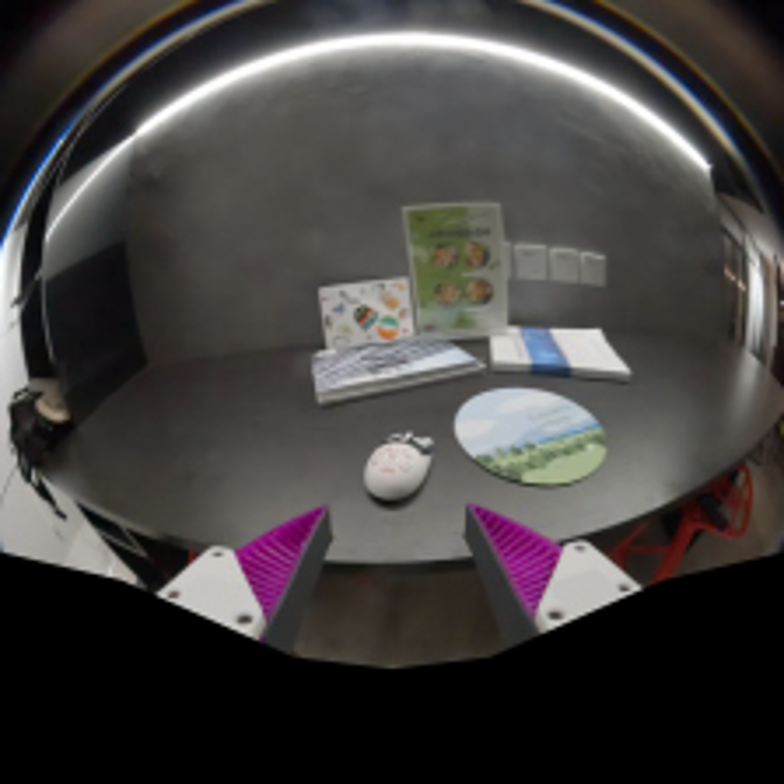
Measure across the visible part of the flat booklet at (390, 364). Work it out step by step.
True span: about 31.1 cm
Edge pixels: (312, 380), (463, 350)
Span in pixels = sqrt((463 - 312)^2 + (380 - 350)^2) = 154 px
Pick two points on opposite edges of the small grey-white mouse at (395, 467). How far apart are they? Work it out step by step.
True span: about 6.6 cm
Edge pixels: (365, 467), (428, 467)
Span in pixels = 428 - 365 = 63 px
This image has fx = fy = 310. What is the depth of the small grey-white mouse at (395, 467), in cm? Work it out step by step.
Distance = focal length * true span / span in pixels = 310 * 6.6 / 63 = 32.5 cm
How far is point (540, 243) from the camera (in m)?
0.65
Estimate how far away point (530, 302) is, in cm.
72.7
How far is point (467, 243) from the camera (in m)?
0.60
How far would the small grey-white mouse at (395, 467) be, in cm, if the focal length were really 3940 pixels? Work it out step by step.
Distance = focal length * true span / span in pixels = 3940 * 6.6 / 63 = 412.8 cm
